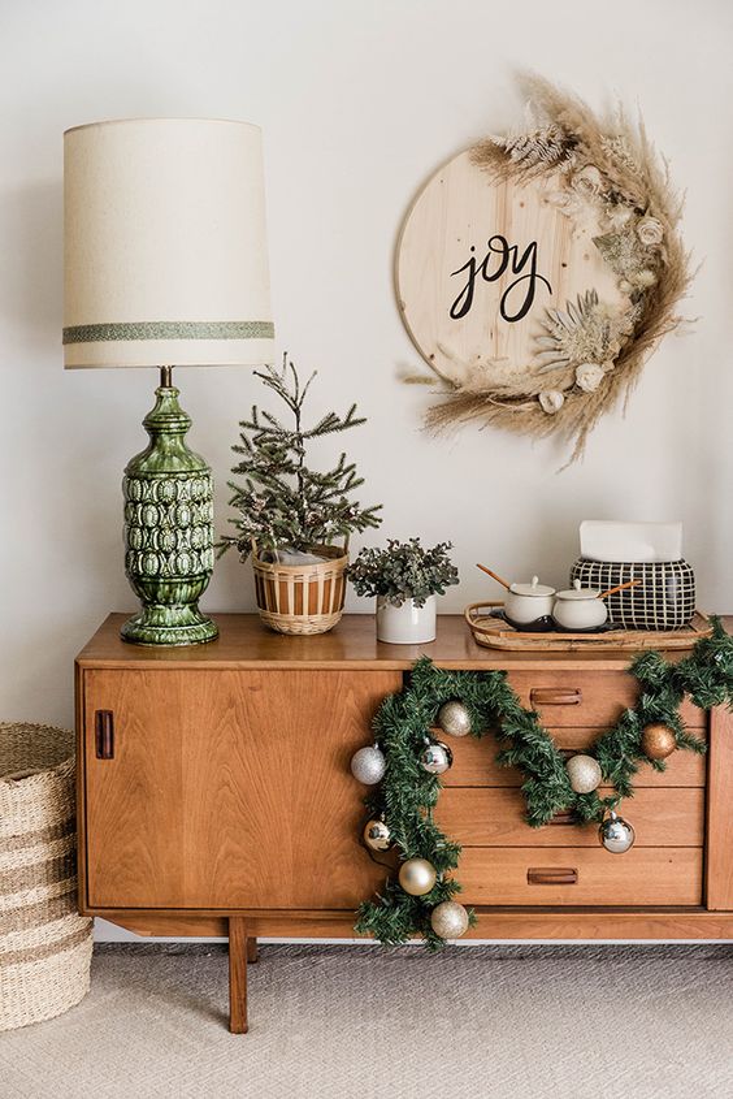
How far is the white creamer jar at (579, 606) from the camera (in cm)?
245.9
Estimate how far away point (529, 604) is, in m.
2.482
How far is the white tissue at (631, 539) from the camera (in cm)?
256.6
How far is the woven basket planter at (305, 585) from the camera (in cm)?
252.0
